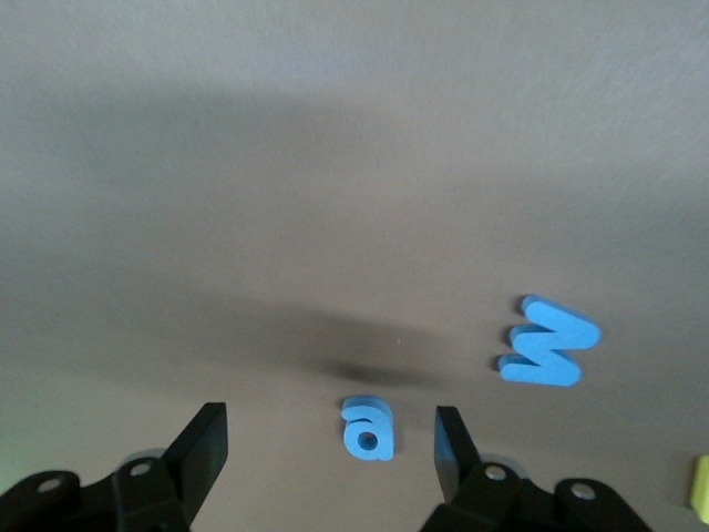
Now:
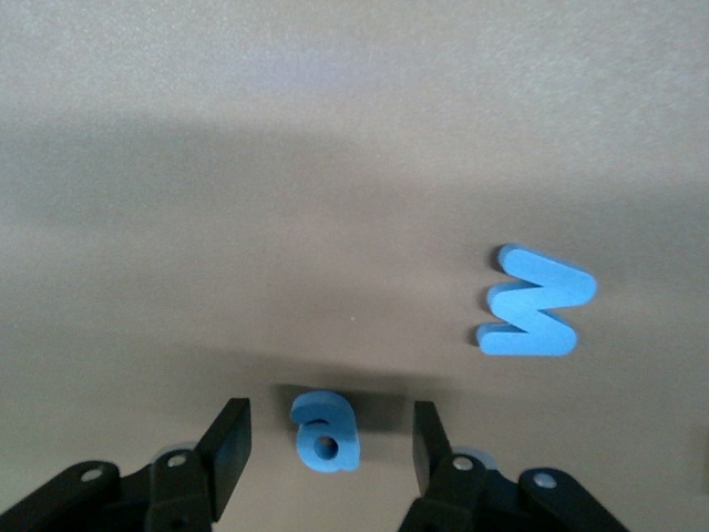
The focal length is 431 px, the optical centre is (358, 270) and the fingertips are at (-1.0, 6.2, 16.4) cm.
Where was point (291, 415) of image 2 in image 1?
[342, 413]
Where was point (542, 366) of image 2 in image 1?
[551, 392]
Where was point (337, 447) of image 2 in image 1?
[377, 441]
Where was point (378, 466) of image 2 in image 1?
[408, 458]
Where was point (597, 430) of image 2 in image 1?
[593, 447]
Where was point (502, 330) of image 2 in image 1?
[520, 362]
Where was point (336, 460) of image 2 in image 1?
[374, 451]
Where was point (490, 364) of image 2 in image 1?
[508, 387]
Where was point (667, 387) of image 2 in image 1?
[654, 418]
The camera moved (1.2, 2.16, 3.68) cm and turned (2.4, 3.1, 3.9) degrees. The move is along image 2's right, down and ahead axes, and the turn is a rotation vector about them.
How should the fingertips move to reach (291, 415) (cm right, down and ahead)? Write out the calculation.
Match in image 1: (342, 413)
Lens distortion: small
Without the rotation = (342, 413) rotated by (-2.4, -3.1, -3.9) degrees = (329, 435)
Shift in x = 329 − 291 = 38 px
Pixels from centre = 329 − 358 = -29 px
Depth = (focal length × move right − pixels from centre × move ahead) / shift = (431 × 1.2 − (-29) × 3.68) / 38 = (517.2 − (-106.72)) / 38 = 623.92 / 38 = 16.4 cm
Right of the camera = (x − centre x) × depth / focal length = (291 − 358) × 16.4 / 431 = -2.5 cm
Down from the camera = (y − centre y) × depth / focal length = (415 − 270) × 16.4 / 431 = 5.5 cm
From the fingertips = (right, down, depth) − fingertips = (-2.5, 5.5, 16.4) − (-1.0, 6.2, 16.4) = (-1.5, -0.7, 0.0) cm
If I closed now, would that point be between the fingertips? yes
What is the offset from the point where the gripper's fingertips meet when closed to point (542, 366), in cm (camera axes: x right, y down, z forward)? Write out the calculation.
Match in image 1: (551, 392)
Lens distortion: small
Without the rotation = (551, 392) rotated by (-2.4, -3.1, -3.9) degrees = (534, 396)
Shift in y = 396 − 366 = 30 px
Pixels from centre = 396 − 270 = 126 px
Depth = (focal length × move down − pixels from centre × move ahead) / shift = (431 × 2.16 − 126 × 3.68) / 30 = (930.96 − 463.68) / 30 = 467.28 / 30 = 15.6 cm
Right of the camera = (x − centre x) × depth / focal length = (542 − 358) × 15.6 / 431 = 6.7 cm
Down from the camera = (y − centre y) × depth / focal length = (366 − 270) × 15.6 / 431 = 3.5 cm
From the fingertips = (right, down, depth) − fingertips = (6.7, 3.5, 15.6) − (-1.0, 6.2, 16.4) = (7.7, -2.7, -0.8) cm
If I closed now, would that point be between the fingertips? no
